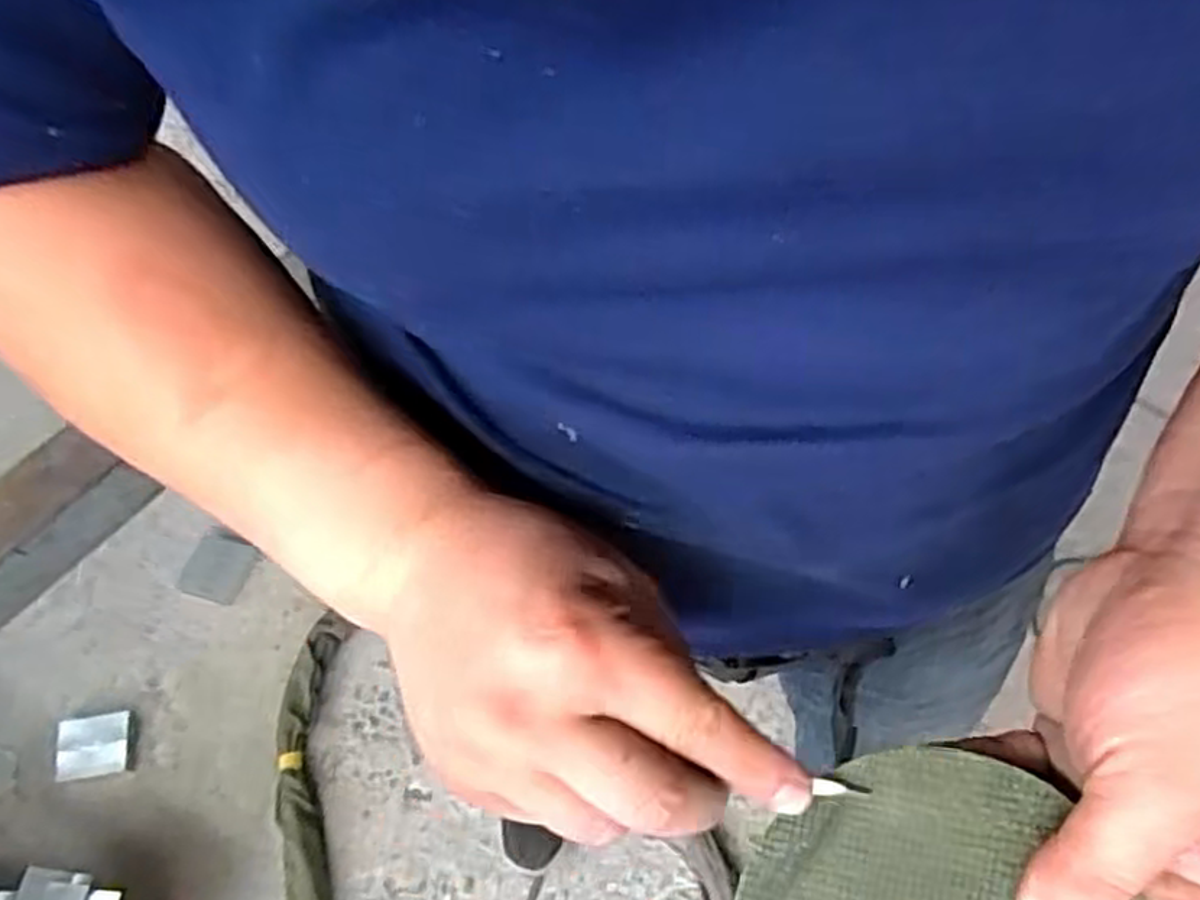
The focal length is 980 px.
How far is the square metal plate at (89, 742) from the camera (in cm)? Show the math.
Opposite edges: (54, 746), (133, 746)
Physical span ≈ 10.6 cm
Span in pixels = 133 - 54 = 79 px
Depth = focal length * physical span / span in pixels = 980 * 10.6 / 79 = 131.5 cm
